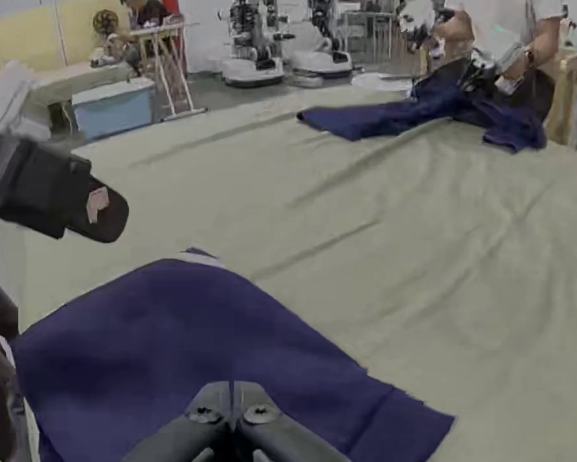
From where this photo was taken, how far away is the spot at (220, 298)? I need it in mm. Roughly is fine. Write numbers in words.
Answer: Three hundred two millimetres.
How long would a straight line from the spot at (260, 346) to the spot at (269, 234) be? I need it in mm. Roughly is fine. Write numbers in words.
Answer: Two hundred fourteen millimetres.
Work out how far the spot at (320, 283) is from the spot at (381, 253). I need it in mm. Roughly is fine. Write numbers in words.
Answer: Eighty-eight millimetres.
Say the depth of the spot at (488, 326). I need it in mm. Roughly is fine. Write numbers in words.
Answer: Three hundred twenty-two millimetres.
Which is the more distant of the spot at (269, 234) and the spot at (320, 283)?
Answer: The spot at (269, 234).
Work out how far the spot at (381, 253) is from the camera's viewpoint. I need it in mm. Roughly is fine. Write numbers in words.
Answer: Four hundred twenty-four millimetres.
